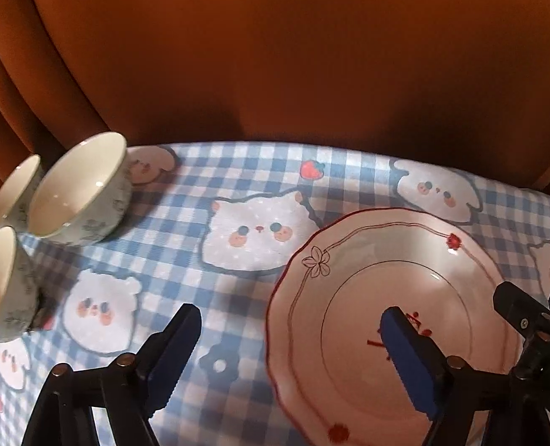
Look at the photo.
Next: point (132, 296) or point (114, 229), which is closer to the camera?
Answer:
point (132, 296)
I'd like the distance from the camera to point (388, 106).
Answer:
21.0 centimetres
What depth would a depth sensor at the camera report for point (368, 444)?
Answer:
9.5 centimetres
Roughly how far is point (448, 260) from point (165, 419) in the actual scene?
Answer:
23.8 centimetres
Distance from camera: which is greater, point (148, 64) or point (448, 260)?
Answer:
point (148, 64)
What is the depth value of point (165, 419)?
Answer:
13.2 centimetres
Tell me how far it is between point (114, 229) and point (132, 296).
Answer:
8.5 centimetres
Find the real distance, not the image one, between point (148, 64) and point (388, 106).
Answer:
24.2 centimetres
